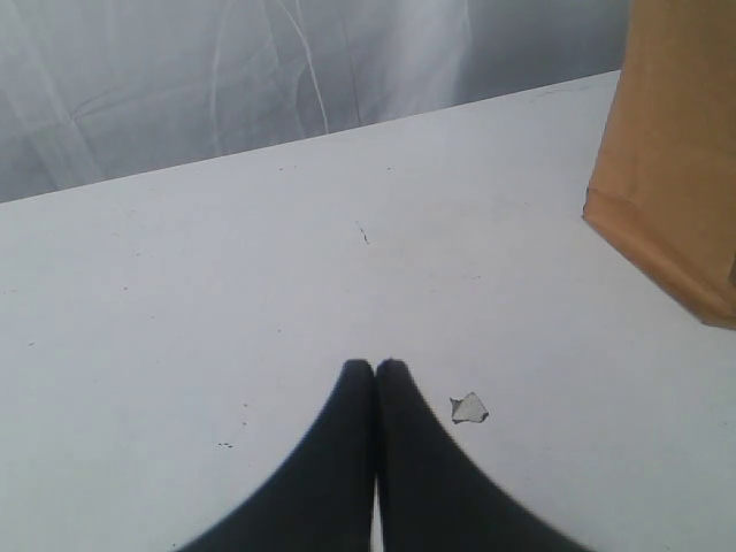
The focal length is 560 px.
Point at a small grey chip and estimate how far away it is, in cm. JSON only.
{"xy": [470, 408], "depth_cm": 32.6}
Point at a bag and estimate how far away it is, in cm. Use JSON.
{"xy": [679, 171], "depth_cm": 33.7}
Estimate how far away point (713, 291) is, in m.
0.355
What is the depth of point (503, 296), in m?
0.405
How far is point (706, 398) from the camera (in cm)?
30.9
